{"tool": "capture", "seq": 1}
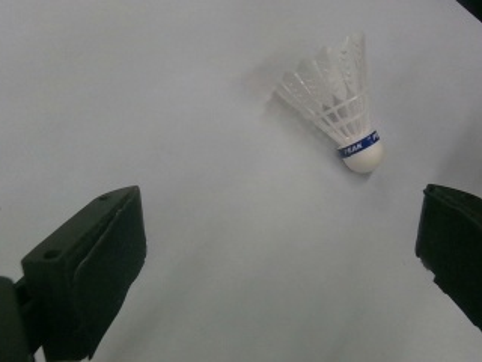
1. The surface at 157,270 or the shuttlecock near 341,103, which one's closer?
the surface at 157,270
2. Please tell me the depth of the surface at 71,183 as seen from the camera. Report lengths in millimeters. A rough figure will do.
164 millimetres
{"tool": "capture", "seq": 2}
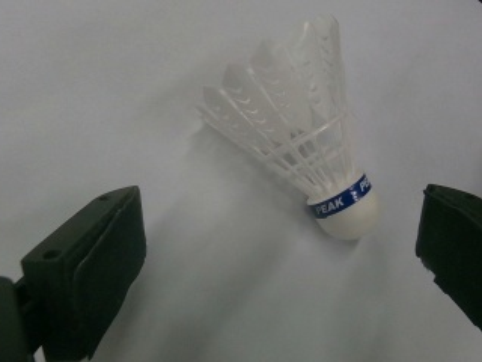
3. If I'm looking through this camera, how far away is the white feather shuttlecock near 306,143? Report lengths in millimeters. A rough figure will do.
115 millimetres
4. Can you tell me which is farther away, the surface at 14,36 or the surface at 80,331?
the surface at 14,36
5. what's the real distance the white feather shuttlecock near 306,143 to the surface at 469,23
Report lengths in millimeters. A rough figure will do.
230 millimetres
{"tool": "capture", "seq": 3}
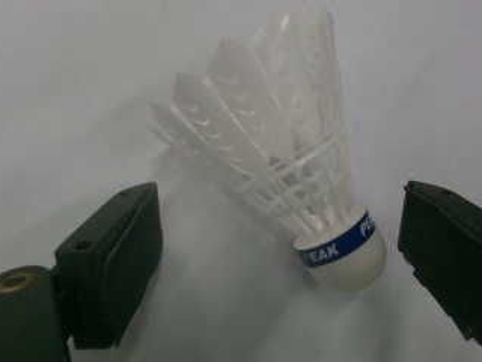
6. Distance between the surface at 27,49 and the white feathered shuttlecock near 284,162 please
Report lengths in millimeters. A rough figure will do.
106 millimetres
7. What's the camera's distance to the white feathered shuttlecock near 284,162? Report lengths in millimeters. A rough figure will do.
85 millimetres
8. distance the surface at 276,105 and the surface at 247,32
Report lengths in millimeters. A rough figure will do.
91 millimetres
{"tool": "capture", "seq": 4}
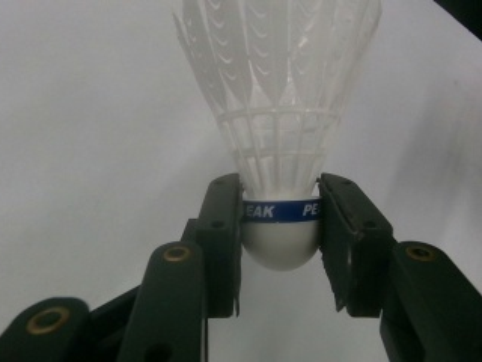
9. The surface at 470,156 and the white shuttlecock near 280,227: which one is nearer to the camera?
the white shuttlecock near 280,227
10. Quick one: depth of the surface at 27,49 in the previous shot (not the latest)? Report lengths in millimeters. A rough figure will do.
121 millimetres
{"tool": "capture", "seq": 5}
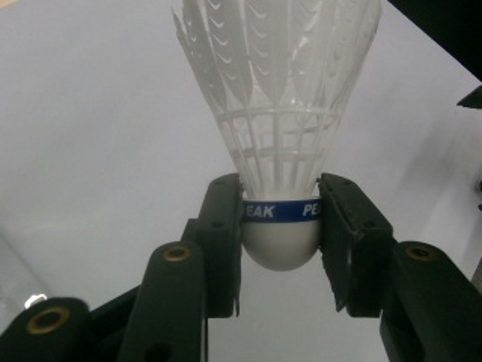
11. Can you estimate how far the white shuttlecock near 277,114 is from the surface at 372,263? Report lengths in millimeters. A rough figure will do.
40 millimetres
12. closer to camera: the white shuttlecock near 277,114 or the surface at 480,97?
the white shuttlecock near 277,114
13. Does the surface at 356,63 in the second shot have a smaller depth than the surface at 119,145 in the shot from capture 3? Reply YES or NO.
NO
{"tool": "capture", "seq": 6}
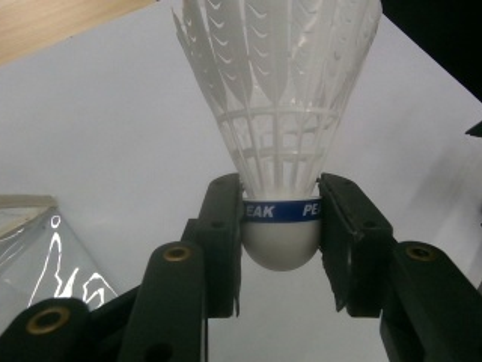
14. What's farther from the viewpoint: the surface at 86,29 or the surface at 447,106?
the surface at 447,106
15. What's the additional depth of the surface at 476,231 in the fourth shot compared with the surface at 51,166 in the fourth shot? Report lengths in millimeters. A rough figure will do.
71 millimetres
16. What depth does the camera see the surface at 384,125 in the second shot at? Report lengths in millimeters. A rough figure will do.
177 millimetres
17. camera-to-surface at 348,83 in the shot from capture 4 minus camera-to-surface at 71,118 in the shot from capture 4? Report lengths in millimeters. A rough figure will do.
-82 millimetres
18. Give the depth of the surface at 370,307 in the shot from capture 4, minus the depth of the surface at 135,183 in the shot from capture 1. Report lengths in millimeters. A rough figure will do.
-97 millimetres
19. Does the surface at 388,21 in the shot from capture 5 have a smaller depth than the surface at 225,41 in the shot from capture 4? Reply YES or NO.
NO
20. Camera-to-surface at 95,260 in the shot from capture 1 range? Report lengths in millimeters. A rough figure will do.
70 millimetres
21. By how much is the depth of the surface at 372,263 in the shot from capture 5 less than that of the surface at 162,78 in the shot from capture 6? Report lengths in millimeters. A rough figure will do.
280 millimetres
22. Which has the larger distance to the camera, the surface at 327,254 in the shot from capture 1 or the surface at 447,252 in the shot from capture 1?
the surface at 327,254 in the shot from capture 1
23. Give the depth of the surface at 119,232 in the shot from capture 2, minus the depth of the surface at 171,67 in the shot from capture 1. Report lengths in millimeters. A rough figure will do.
-126 millimetres
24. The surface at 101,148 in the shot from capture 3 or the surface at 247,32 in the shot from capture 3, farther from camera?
the surface at 247,32 in the shot from capture 3
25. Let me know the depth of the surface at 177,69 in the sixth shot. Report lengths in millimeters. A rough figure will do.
363 millimetres
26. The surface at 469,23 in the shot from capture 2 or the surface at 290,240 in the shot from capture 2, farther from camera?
the surface at 469,23 in the shot from capture 2
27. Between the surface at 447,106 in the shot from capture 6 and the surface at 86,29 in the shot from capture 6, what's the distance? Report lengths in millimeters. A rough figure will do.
473 millimetres
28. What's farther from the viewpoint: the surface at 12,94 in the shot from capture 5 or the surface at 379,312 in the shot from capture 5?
the surface at 12,94 in the shot from capture 5
